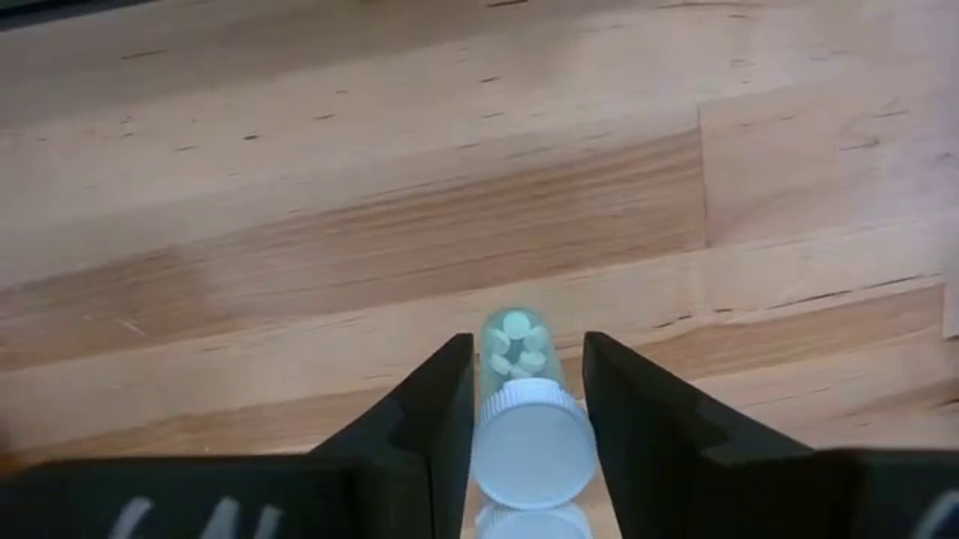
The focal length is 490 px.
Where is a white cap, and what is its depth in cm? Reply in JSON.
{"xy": [534, 442], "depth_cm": 9.6}
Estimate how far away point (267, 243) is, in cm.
15.0
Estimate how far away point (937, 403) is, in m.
0.168
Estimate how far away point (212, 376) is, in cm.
16.0
